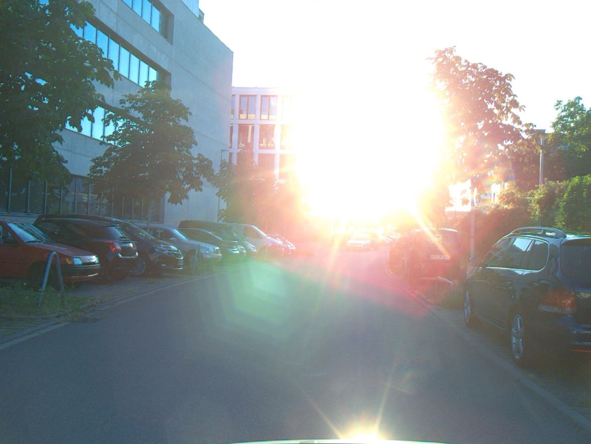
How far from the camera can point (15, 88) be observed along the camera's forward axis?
10541 mm

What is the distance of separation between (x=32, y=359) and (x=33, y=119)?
4.08 m

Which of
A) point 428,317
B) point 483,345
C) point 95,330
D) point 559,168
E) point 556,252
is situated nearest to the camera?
point 556,252

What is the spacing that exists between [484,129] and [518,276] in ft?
21.0

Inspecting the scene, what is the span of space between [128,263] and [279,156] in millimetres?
58598

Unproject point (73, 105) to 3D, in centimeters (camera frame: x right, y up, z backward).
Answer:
(-414, 207, -1125)

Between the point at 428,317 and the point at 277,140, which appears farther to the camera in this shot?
the point at 277,140

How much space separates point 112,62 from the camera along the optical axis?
10831 millimetres

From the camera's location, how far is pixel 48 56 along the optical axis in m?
10.5

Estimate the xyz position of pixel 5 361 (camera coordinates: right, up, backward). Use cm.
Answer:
(-323, -148, -677)

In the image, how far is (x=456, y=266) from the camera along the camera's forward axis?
16.2 meters

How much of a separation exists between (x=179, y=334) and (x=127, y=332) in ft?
2.53

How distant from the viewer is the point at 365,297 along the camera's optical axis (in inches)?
522

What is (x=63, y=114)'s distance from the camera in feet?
35.0

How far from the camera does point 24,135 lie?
30.7ft

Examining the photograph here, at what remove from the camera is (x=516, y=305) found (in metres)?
6.72

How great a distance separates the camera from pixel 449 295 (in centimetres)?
1153

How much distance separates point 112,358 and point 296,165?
216ft

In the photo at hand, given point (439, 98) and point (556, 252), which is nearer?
point (556, 252)

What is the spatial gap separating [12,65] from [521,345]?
347 inches

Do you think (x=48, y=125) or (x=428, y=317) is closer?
(x=428, y=317)

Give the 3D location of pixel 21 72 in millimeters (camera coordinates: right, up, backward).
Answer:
(-4433, 2299, -9793)

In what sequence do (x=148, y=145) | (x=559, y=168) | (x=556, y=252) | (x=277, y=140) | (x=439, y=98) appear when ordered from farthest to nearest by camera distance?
1. (x=277, y=140)
2. (x=559, y=168)
3. (x=148, y=145)
4. (x=439, y=98)
5. (x=556, y=252)
